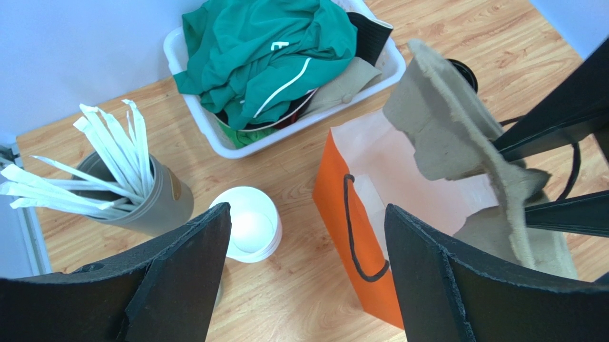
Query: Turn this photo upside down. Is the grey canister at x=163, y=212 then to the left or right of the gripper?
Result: Right.
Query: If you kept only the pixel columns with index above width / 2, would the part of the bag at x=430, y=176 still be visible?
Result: Yes.
